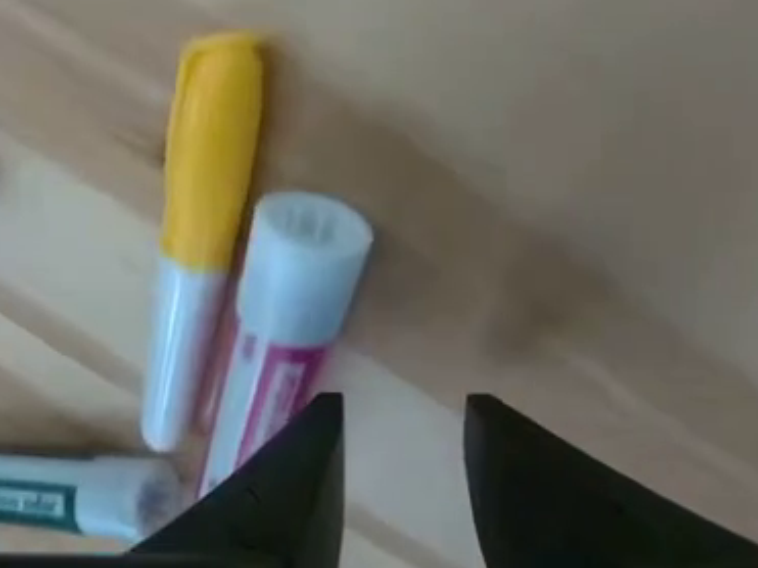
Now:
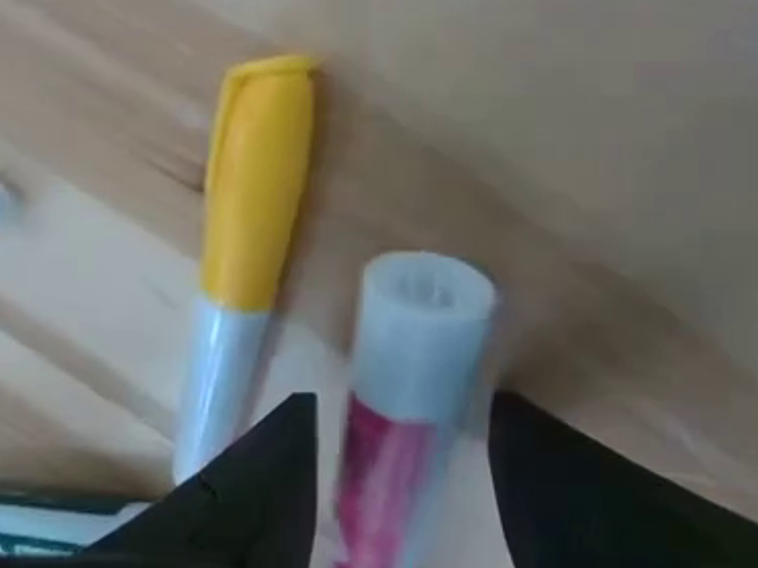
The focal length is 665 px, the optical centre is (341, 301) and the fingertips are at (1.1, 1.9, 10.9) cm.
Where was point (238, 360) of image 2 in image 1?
[198, 321]
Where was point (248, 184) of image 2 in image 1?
[202, 151]
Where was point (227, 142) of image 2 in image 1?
[184, 111]
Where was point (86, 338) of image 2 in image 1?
[56, 303]
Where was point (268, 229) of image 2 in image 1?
[223, 194]
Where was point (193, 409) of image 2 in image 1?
[158, 370]
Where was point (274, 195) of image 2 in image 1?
[227, 161]
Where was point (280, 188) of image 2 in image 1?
[234, 156]
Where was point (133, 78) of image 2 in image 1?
[100, 58]
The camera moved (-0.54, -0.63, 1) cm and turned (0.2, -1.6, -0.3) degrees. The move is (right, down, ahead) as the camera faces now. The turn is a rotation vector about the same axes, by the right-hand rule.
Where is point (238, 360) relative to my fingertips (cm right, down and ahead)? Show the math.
Same point in image 1: (198, 321)
Lens distortion: small
With the camera's turn undone = (198, 321) rotated by (-0.2, 1.6, 0.3) degrees = (217, 323)
Shift in y = 323 − 360 = -37 px
Pixels from centre = 323 − 301 = 22 px
Depth = (focal length × move down − pixels from centre × move ahead) / shift = (665 × (-0.63) − 22 × 1) / (-37) = (-418.95 − 22) / (-37) = -440.95 / (-37) = 11.9 cm
Right of the camera = (x − centre x) × depth / focal length = (238 − 341) × 11.9 / 665 = -1.8 cm
Down from the camera = (y − centre y) × depth / focal length = (360 − 301) × 11.9 / 665 = 1.1 cm
Offset = (right, down, depth) − fingertips = (-1.8, 1.1, 11.9) − (1.1, 1.9, 10.9) = (-2.9, -0.8, 1.0) cm
Between the fingers? maybe
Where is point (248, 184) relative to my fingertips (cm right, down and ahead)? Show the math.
Same point in image 1: (202, 151)
Lens distortion: small
With the camera's turn undone = (202, 151) rotated by (-0.2, 1.6, 0.3) degrees = (222, 154)
Shift in y = 154 − 184 = -30 px
Pixels from centre = 154 − 301 = -147 px
Depth = (focal length × move down − pixels from centre × move ahead) / shift = (665 × (-0.63) − (-147) × 1) / (-30) = (-418.95 − (-147)) / (-30) = -271.95 / (-30) = 9.1 cm
Right of the camera = (x − centre x) × depth / focal length = (248 − 341) × 9.1 / 665 = -1.3 cm
Down from the camera = (y − centre y) × depth / focal length = (184 − 301) × 9.1 / 665 = -1.6 cm
Offset = (right, down, depth) − fingertips = (-1.3, -1.6, 9.1) − (1.1, 1.9, 10.9) = (-2.4, -3.5, -1.8) cm
Between the fingers? no
